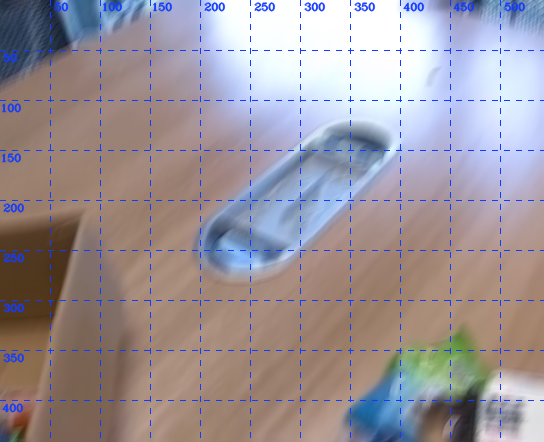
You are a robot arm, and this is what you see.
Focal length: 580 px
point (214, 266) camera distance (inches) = 18
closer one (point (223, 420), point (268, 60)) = point (223, 420)
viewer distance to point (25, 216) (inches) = 22
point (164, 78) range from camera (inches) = 30
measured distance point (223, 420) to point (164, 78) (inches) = 21
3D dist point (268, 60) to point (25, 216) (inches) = 16
